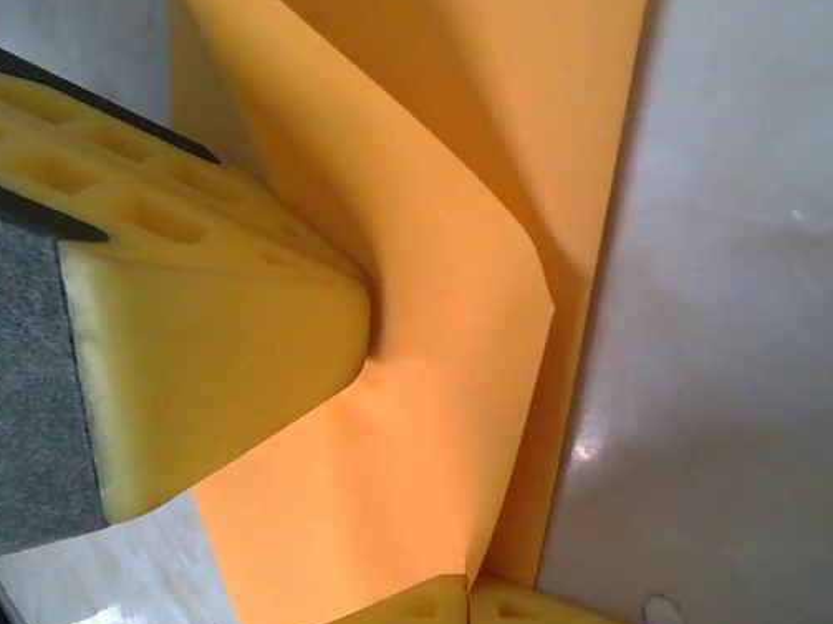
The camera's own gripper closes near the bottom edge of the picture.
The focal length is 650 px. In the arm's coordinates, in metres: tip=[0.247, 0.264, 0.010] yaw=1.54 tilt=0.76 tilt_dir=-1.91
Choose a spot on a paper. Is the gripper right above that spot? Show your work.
Paper: at (429, 106)
Going straight down, the gripper lands at: (471, 607)
Gap right in the image ≈ -0.006 m
Gap up in the image ≈ 0.069 m
Image right, in the arm's axes = (cos(yaw), sin(yaw)) = (cos(1.54), sin(1.54)) = (0.031, 1.000)
Image up, in the arm's axes = (-sin(yaw), cos(yaw)) = (-1.000, 0.031)
Move = gap right · image right + gap up · image up = -0.006 · (0.031, 1.000) + 0.069 · (-1.000, 0.031) = (-0.069, -0.004) m
Goal = tip + move = (0.247, 0.264) + (-0.069, -0.004) = (0.178, 0.260) m
Distance to move = √((-0.069)² + (-0.004)²) = 0.069 m
Lined up (within 0.02 m)? 0.069 ≥ 0.02, so no
